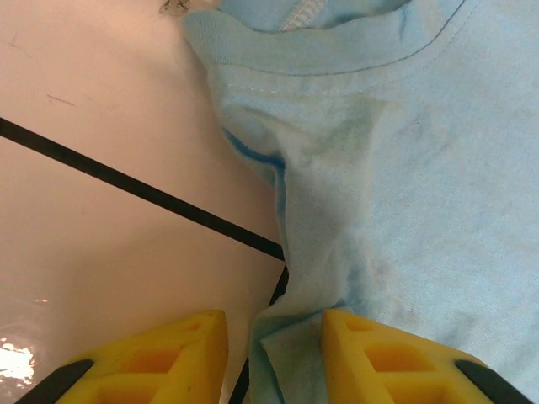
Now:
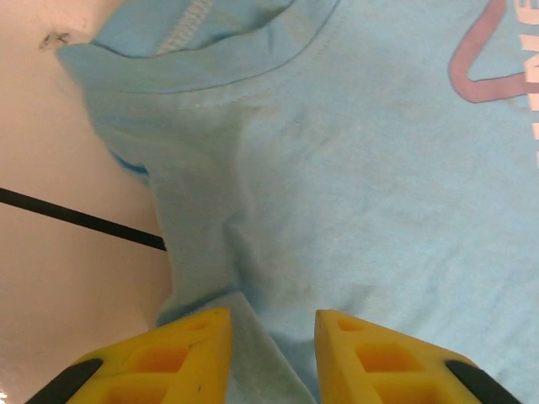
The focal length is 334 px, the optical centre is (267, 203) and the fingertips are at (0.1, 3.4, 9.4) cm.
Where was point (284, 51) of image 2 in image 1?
[414, 40]
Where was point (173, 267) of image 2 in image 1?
[291, 276]
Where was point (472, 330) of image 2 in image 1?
out of view
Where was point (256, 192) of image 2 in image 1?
[371, 197]
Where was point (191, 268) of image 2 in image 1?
[308, 280]
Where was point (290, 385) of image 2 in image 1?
out of view
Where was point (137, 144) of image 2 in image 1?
[264, 131]
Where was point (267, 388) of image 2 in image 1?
out of view
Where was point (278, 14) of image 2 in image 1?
out of view
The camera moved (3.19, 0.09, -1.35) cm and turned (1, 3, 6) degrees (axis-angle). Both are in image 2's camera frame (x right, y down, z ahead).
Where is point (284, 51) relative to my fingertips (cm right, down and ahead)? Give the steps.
In image 1: (414, 40)
Lens distortion: small
Without the rotation = (414, 40) rotated by (-1, -3, -6) degrees = (376, 37)
Shift in x = 376 - 284 = 92 px
Pixels from centre = 376 - 267 = 109 px
Depth = (focal length * move right - pixels from centre * move ahead) / shift = (334 * 3.19 - 109 * (-1.35)) / 92 = (1065.46 - (-147.15)) / 92 = 1212.61 / 92 = 13.2 cm
Right of the camera = (x - centre x) * depth / focal length = (284 - 267) * 13.2 / 334 = 0.7 cm
Down from the camera = (y - centre y) * depth / focal length = (51 - 203) * 13.2 / 334 = -6.0 cm
Offset = (right, down, depth) - fingertips = (0.7, -6.0, 13.2) - (0.1, 3.4, 9.4) = (0.6, -9.4, 3.8) cm
Between the fingers? no
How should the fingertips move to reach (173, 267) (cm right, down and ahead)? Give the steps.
In image 1: (291, 276)
Lens distortion: small
Without the rotation = (291, 276) rotated by (-1, -3, -6) degrees = (281, 280)
Shift in x = 281 - 173 = 108 px
Pixels from centre = 281 - 267 = 14 px
Depth = (focal length * move right - pixels from centre * move ahead) / shift = (334 * 3.19 - 14 * (-1.35)) / 108 = (1065.46 - (-18.9)) / 108 = 1084.36 / 108 = 10.0 cm
Right of the camera = (x - centre x) * depth / focal length = (173 - 267) * 10.0 / 334 = -2.8 cm
Down from the camera = (y - centre y) * depth / focal length = (267 - 203) * 10.0 / 334 = 1.9 cm
Offset = (right, down, depth) - fingertips = (-2.8, 1.9, 10.0) - (0.1, 3.4, 9.4) = (-2.9, -1.5, 0.6) cm
Between the fingers? maybe
